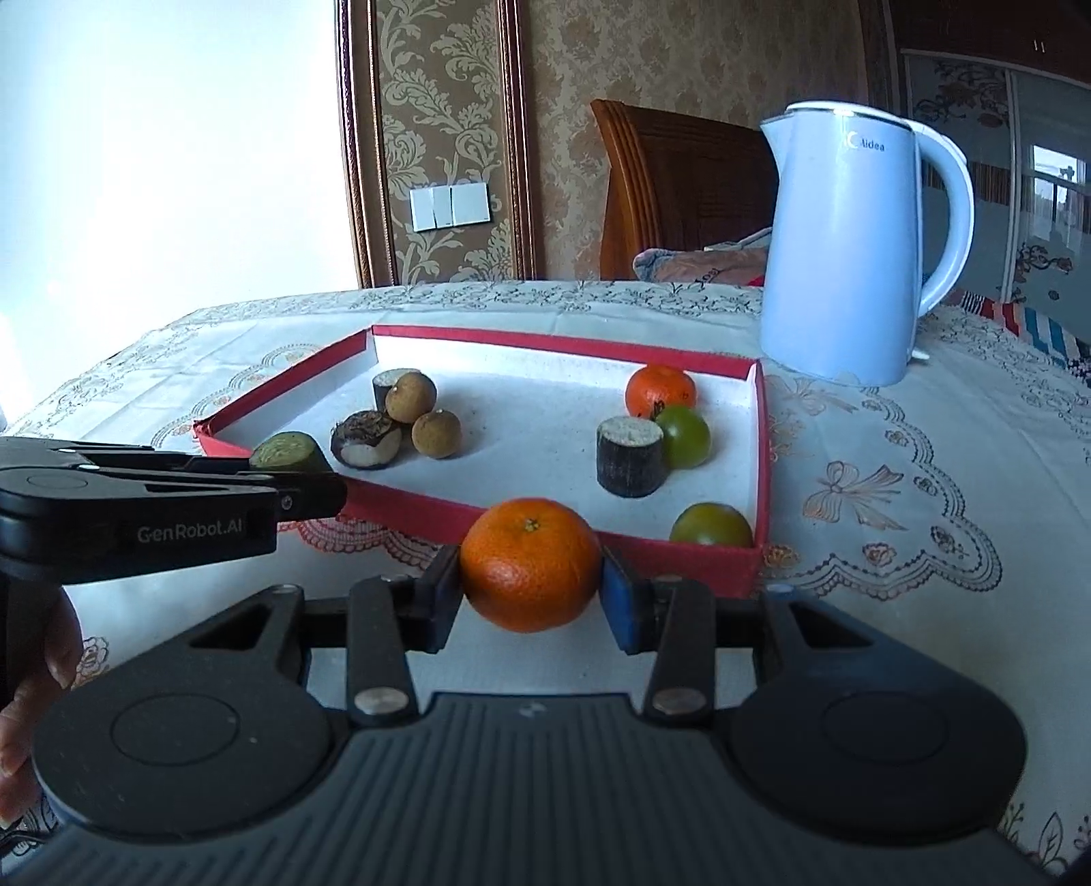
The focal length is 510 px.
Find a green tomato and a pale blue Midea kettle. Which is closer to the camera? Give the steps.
Green tomato: at (687, 435), depth ≈ 25.3 cm
Pale blue Midea kettle: at (846, 296), depth ≈ 34.2 cm
Compare the depths: 25.3 < 34.2
Closer to the camera: green tomato
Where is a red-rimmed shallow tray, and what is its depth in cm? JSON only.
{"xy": [528, 398], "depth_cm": 35.4}
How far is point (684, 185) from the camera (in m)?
1.241
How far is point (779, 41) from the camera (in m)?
1.374
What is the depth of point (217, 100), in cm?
70.1
